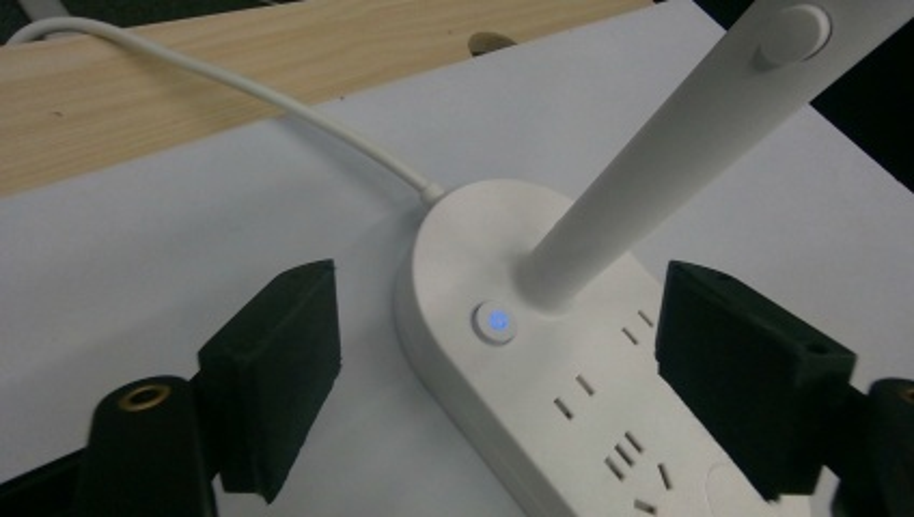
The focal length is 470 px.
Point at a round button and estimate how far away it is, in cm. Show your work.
Pixel: (492, 317)
Opposite edges: (494, 302), (494, 343)
Size in pixels = 343 − 302 = 41 px
True size ≈ 1.4 cm
Depth = focal length × true size / size in pixels = 470 × 1.4 / 41 = 16.0 cm
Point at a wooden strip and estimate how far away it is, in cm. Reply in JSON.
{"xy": [100, 106], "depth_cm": 21.3}
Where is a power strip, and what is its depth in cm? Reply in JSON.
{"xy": [589, 436], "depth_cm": 15.3}
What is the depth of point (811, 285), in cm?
28.3
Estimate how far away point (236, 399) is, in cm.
6.5
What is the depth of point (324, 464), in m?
0.151
